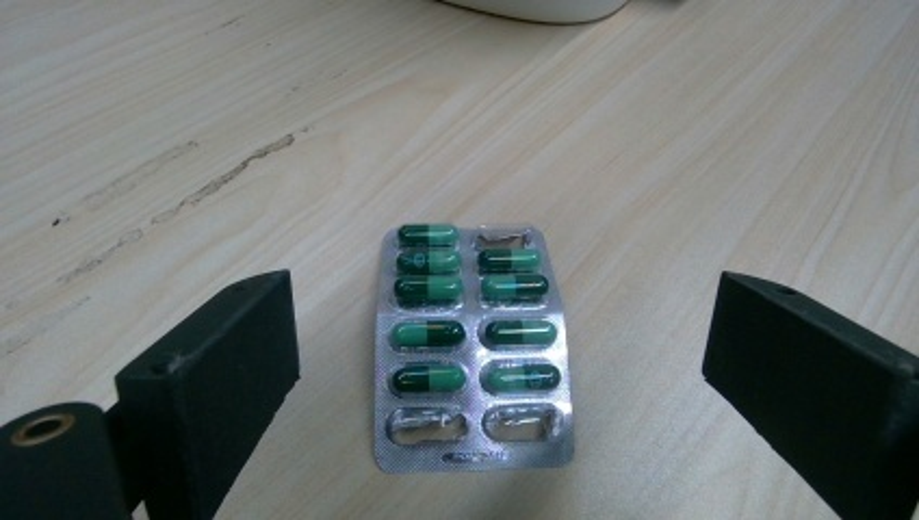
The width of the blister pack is 5.9 centimetres.
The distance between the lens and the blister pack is 14.2 centimetres.
